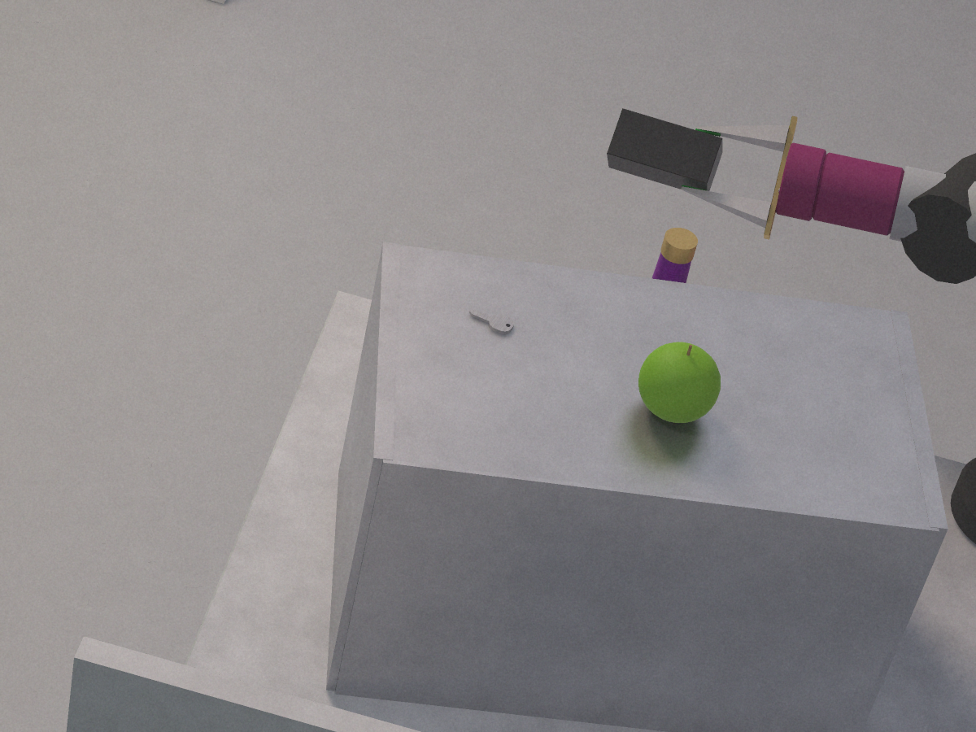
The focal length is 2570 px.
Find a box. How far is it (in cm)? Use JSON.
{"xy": [664, 151], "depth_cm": 255.2}
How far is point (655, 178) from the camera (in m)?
2.584
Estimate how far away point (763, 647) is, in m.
2.179
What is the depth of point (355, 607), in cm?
214.3
